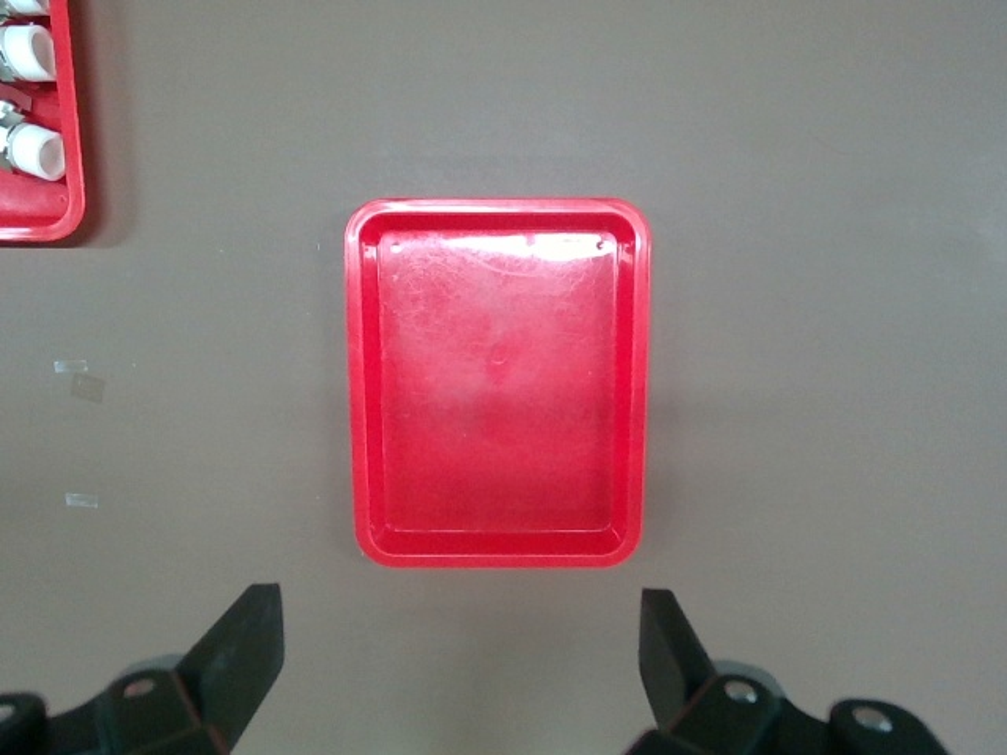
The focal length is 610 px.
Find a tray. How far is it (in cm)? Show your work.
Pixel: (497, 313)
Edge pixels: (497, 200), (497, 565)
Apparent size = 565 - 200 = 365 px
Physical size: about 32.9 cm
Distance from the camera = focal length * physical size / apparent size = 610 * 32.9 / 365 = 55.0 cm
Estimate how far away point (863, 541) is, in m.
0.59
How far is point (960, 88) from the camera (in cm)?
53.4
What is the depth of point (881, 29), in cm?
52.7
